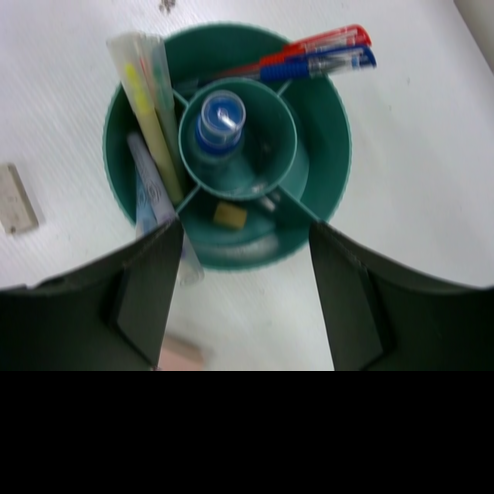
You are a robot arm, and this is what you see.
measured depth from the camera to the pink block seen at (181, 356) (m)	0.243
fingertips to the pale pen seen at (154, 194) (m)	0.059
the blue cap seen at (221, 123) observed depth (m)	0.138
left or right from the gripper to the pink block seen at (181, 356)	left
